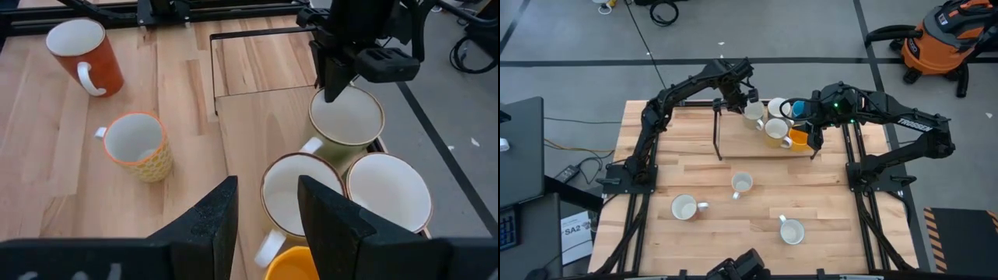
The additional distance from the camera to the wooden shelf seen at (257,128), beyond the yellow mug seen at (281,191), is 0.170 m.
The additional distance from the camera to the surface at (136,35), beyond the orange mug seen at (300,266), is 0.288 m.
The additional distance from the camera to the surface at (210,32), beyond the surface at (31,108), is 0.140 m.
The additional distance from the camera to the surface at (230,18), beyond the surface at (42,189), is 0.242 m.
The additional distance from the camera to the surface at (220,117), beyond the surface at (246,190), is 0.063 m.
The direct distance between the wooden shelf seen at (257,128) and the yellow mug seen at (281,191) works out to 0.188 m.
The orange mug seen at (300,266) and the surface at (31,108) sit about 0.566 m from each other.
